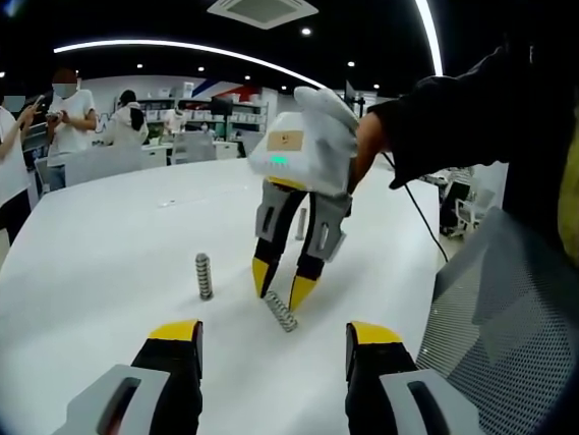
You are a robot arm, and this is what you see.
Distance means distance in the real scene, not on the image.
The distance of the spot at pixel <197, 227> from the spot at pixel <141, 255> is about 13.2 cm.
The spot at pixel <227, 222> has a depth from the camera of 42.8 cm.
A straight line from the spot at pixel <314, 154> to the spot at pixel <281, 108> would be 721.3 cm long.
Checking the spot at pixel <141, 255> against the spot at pixel <361, 375>, the farther from the camera turns out to be the spot at pixel <141, 255>.
From where the picture was taken, the spot at pixel <281, 108> is about 641.4 cm away.
Between the spot at pixel <361, 375> and the spot at pixel <222, 106>, the distance is 486.1 cm.
Seen from the camera, the spot at pixel <197, 227> lies at a depth of 39.1 cm.
